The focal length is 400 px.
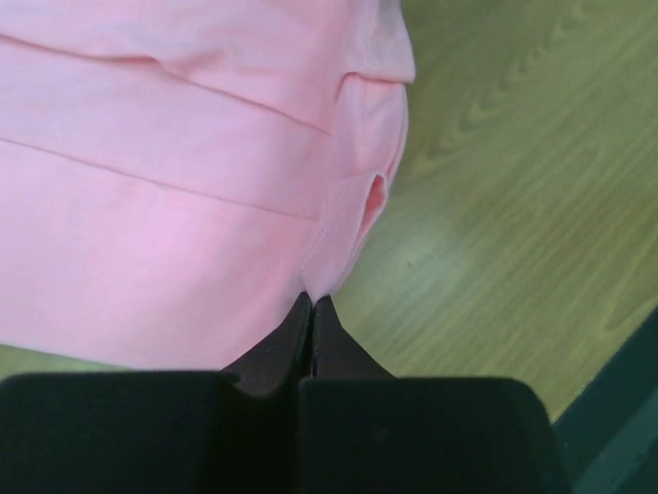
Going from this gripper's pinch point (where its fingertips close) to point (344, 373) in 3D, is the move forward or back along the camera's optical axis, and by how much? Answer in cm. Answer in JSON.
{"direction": "back", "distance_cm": 7.0}

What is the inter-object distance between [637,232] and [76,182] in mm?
365

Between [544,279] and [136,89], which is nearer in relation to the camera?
[136,89]

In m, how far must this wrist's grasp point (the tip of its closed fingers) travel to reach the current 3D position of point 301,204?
0.103

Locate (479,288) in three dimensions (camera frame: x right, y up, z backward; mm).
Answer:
(96, -23, -260)

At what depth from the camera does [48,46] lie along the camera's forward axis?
0.219 m

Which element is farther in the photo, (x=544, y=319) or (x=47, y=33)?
(x=544, y=319)

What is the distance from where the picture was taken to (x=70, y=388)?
34 millimetres

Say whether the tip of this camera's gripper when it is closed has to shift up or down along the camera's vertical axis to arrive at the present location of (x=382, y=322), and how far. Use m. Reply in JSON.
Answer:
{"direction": "down", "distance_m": 0.027}

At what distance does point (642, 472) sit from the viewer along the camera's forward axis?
10.65 inches

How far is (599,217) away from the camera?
0.910 ft

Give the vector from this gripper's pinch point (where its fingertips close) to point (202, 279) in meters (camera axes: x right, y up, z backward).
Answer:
(-0.069, 0.001, -0.081)

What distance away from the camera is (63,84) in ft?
0.722

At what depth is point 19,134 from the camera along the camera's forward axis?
0.216m

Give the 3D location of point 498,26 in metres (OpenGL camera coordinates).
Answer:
(0.112, 0.153, -0.268)

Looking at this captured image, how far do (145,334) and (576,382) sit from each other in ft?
0.910

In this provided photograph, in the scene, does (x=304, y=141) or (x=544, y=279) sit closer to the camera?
(x=304, y=141)

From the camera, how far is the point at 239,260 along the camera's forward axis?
0.234 meters

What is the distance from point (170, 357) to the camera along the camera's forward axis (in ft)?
0.741

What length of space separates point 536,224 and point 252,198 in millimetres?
187

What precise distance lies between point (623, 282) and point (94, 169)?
0.348 metres

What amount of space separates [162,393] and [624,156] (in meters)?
0.343

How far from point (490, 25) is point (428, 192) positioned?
0.124 m

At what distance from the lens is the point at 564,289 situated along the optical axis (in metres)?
0.271

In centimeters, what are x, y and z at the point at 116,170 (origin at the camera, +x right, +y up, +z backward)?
(-12.1, 4.6, -22.4)
